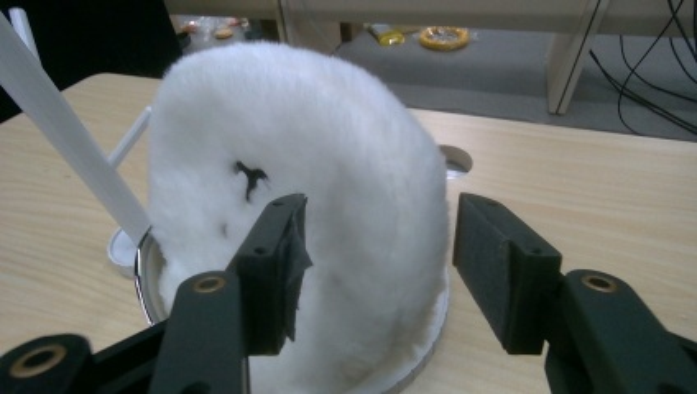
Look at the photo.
the plush seen at x=354, y=201 / the spot at x=692, y=128 distance	171.0cm
distance from camera to the plush seen at x=354, y=201	9.6cm
range to the spot at x=237, y=71	11.8cm
depth order the spot at x=584, y=202 vs the spot at x=692, y=128 - farther	the spot at x=692, y=128
range to the spot at x=431, y=158	9.7cm
